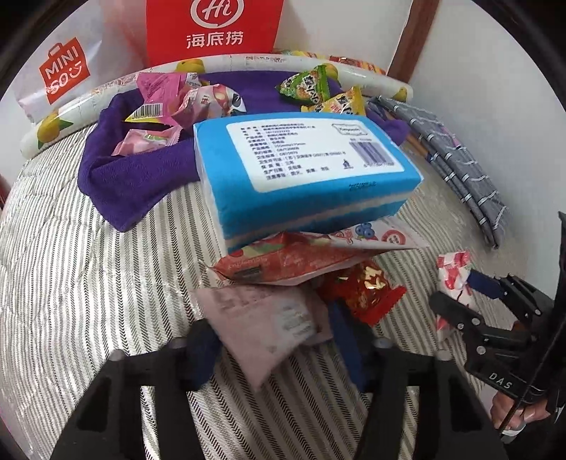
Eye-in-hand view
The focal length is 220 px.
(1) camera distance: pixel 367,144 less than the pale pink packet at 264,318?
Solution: no
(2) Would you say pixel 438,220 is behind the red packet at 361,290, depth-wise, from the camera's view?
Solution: yes
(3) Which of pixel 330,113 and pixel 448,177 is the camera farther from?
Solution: pixel 448,177
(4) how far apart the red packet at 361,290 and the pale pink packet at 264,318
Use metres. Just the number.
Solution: 0.059
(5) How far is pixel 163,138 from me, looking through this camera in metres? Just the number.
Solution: 0.154
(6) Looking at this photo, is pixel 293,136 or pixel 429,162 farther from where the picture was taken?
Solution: pixel 429,162
